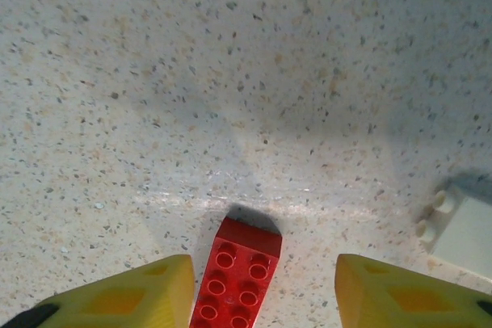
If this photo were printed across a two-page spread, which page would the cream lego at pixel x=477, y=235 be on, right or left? Right
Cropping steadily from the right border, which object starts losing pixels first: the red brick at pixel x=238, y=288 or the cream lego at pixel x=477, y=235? The cream lego
